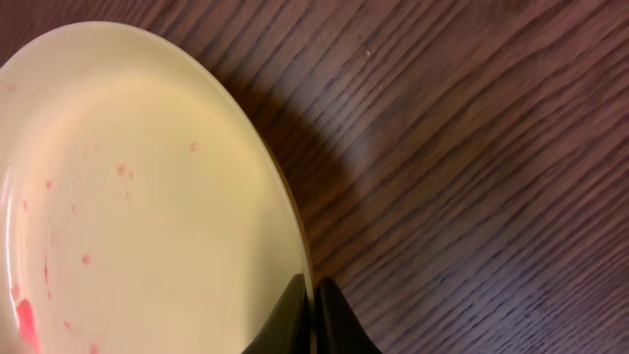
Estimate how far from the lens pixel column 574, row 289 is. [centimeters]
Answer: 13.7
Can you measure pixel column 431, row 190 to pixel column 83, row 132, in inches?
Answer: 5.9
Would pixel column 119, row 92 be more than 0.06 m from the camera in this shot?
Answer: yep
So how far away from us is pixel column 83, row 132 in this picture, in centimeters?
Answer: 12.9
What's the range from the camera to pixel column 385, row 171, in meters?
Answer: 0.147
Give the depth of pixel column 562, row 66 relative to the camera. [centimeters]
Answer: 13.1
